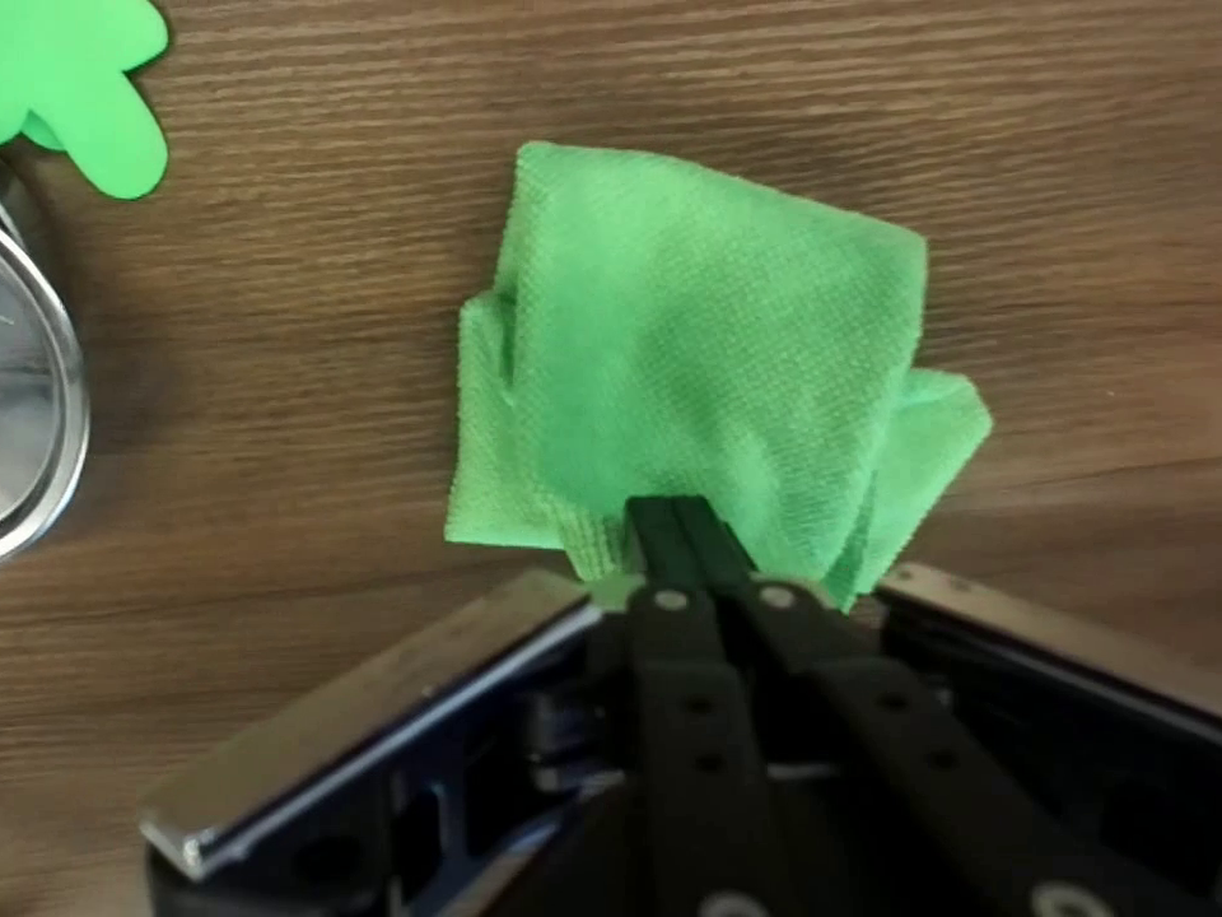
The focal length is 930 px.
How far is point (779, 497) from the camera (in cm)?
20.8
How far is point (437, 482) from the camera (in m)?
0.266
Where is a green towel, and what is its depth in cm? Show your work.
Pixel: (690, 333)
Opposite edges: (460, 319), (963, 464)
Span in pixels = √((963 − 460)² + (464 − 319)²) = 523 px
Physical span ≈ 12.3 cm
Distance = focal length × physical span / span in pixels = 930 × 12.3 / 523 = 21.9 cm
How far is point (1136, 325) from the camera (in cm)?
24.5
